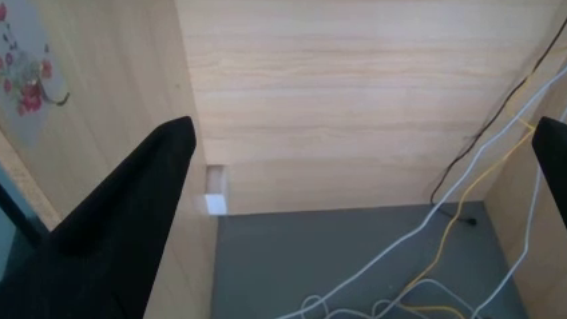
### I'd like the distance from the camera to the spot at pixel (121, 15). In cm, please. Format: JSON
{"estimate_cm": 46.4}

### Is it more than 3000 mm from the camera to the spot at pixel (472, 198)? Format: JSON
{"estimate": false}

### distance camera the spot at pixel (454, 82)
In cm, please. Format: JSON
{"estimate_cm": 88.5}

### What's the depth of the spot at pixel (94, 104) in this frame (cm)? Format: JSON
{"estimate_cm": 39.4}

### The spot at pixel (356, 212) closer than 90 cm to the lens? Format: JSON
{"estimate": false}

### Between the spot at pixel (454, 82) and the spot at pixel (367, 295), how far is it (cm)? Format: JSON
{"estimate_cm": 51.8}

